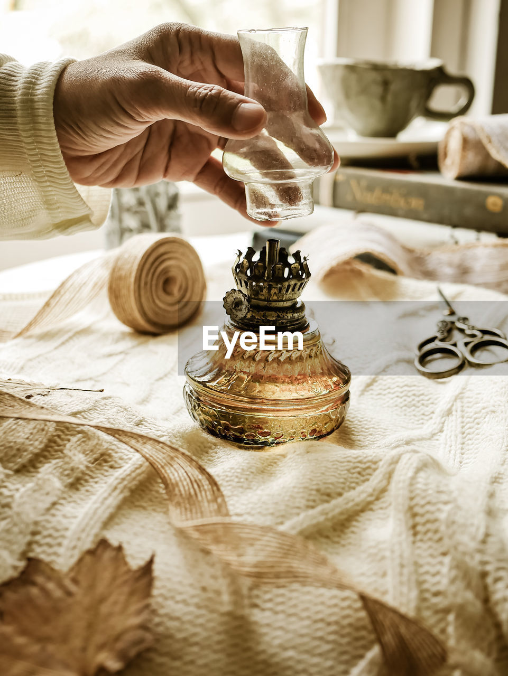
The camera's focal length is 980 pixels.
(1) Straight-line distance, the ceramic cup seen at (388, 93) to the saucer seen at (387, 146), in metres? No need to be exact.
Solution: 0.05 m.
(2) Distance from camera: which is greater, the oil lamp or the saucer?
Solution: The saucer.
(3) Compute the depth of the ceramic cup in camera coordinates. (Unit: metres) No need to be exact.
Solution: 0.82 m.
(4) How far does the camera sit from the spot at pixel (408, 568), in metres? No need to be exact.
Solution: 0.36 m.
(5) Please estimate how far the spot at pixel (408, 568) lies from the oil lamp seen at (267, 361). (Unit: metres) No need to be exact.
Solution: 0.11 m.
